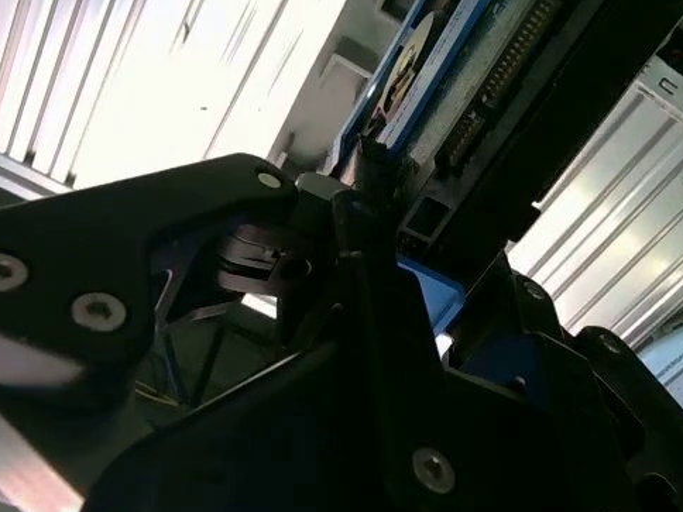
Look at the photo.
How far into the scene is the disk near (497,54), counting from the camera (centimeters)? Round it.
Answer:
11 cm.
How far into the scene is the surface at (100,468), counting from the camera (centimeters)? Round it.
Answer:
7 cm.
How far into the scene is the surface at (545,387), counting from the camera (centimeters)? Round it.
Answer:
9 cm.
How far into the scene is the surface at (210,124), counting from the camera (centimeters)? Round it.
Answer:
51 cm.
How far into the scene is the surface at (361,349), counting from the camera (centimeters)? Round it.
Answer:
9 cm.
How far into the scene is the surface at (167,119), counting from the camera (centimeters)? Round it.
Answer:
51 cm.
